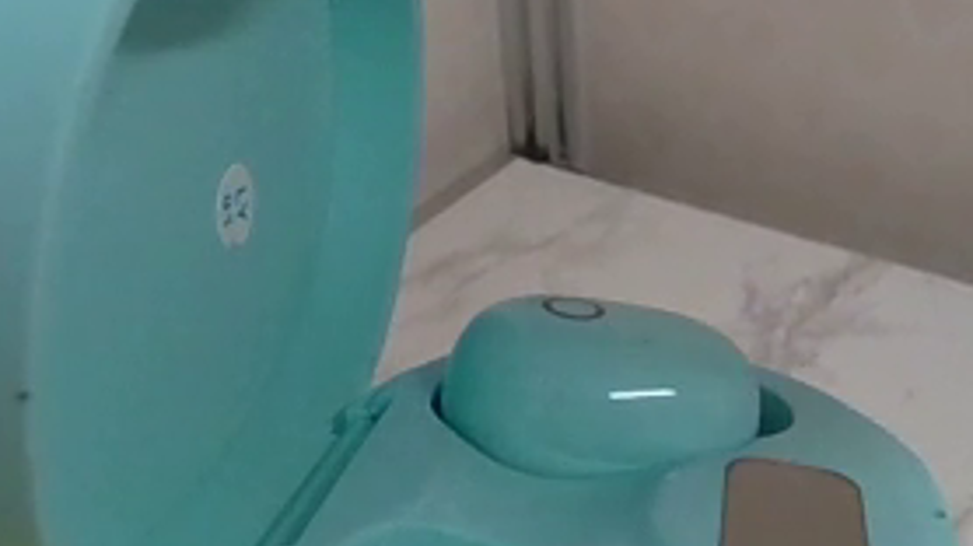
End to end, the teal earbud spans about 2.1 cm.
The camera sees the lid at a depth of 7.4 cm.
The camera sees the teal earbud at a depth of 8.6 cm.
